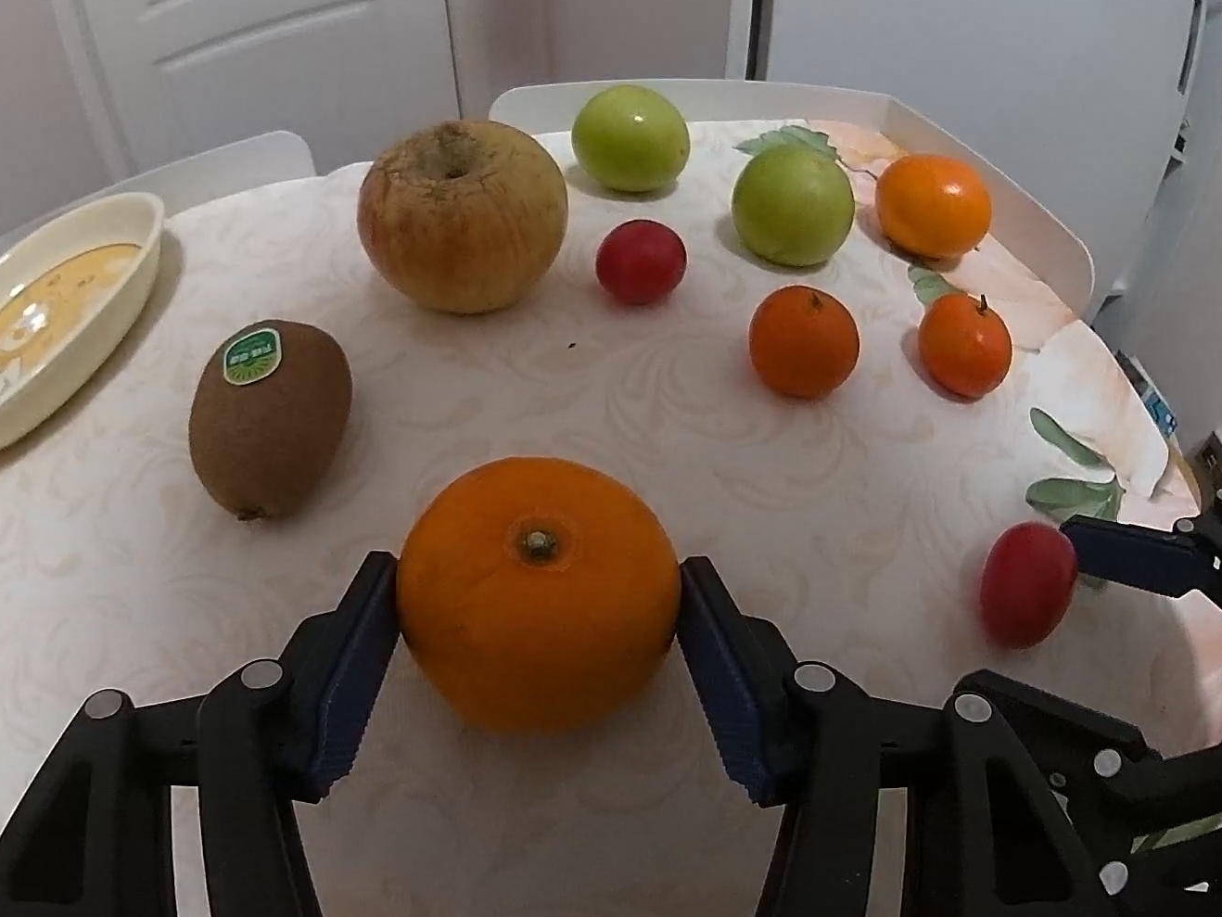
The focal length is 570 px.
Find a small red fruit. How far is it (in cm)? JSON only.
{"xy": [639, 261], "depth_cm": 18.7}
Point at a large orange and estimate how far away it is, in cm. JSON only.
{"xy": [536, 591], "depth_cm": 9.0}
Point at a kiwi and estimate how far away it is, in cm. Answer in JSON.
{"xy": [268, 411], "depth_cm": 13.4}
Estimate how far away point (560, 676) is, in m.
0.088
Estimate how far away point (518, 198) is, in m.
0.164
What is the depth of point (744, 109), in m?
0.292
